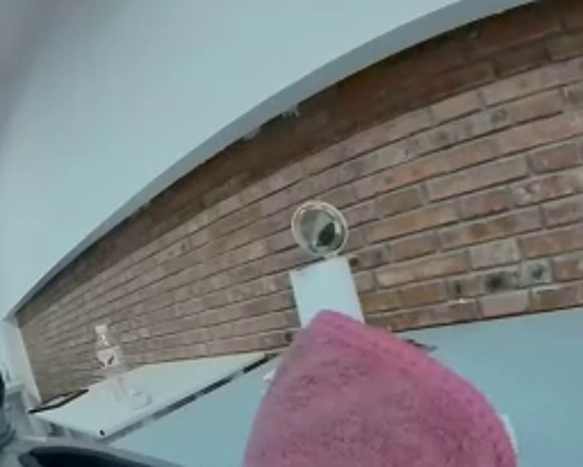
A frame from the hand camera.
Estimate the distance between the camera and the cloth near (x=360, y=454). Roughly is fine. 7 centimeters
Estimate the distance between the camera and the surface at (x=417, y=222). Roughly is fine. 82 centimeters
Estimate the distance between the camera and the surface at (x=235, y=208). Roughly is fine. 114 centimeters
Estimate the distance between the camera and the surface at (x=76, y=354). Roughly is fine. 199 centimeters
Estimate the distance between the camera and the surface at (x=151, y=183). Roughly is fine. 119 centimeters
Estimate the distance between the camera and the surface at (x=185, y=443). Roughly is fine. 43 centimeters
